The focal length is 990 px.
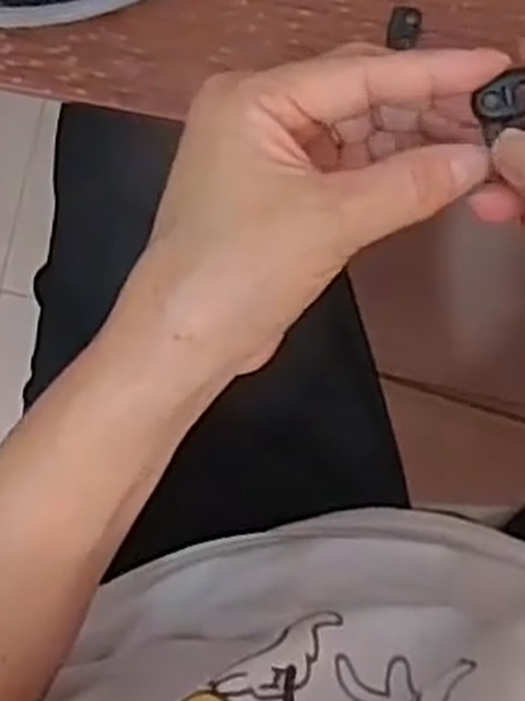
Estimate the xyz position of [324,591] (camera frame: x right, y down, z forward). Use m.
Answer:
(0.025, 0.095, 0.415)

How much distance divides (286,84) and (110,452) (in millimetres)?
123

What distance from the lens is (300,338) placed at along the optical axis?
50.8cm

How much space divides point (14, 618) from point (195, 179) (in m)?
0.151

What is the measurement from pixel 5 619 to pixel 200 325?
0.386 ft

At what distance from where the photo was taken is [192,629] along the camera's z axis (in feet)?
1.358

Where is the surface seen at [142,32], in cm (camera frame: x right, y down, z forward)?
(-4.9, -13.0, 39.1)

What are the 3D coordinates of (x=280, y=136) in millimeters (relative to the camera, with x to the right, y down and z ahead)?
(5, -63, 286)

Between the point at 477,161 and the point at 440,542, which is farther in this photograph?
the point at 440,542

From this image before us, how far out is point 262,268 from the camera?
27.9cm

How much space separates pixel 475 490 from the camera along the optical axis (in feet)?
3.113

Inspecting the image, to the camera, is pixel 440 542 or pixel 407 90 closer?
pixel 407 90

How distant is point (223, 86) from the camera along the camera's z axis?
0.283m

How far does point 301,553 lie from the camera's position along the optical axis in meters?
0.429

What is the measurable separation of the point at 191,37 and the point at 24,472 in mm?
188

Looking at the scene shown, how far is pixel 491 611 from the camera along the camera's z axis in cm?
38.3

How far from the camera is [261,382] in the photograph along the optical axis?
0.505 m

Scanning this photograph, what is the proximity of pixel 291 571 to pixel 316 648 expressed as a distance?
0.281 feet

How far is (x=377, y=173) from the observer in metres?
0.282

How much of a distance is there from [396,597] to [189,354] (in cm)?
16.7
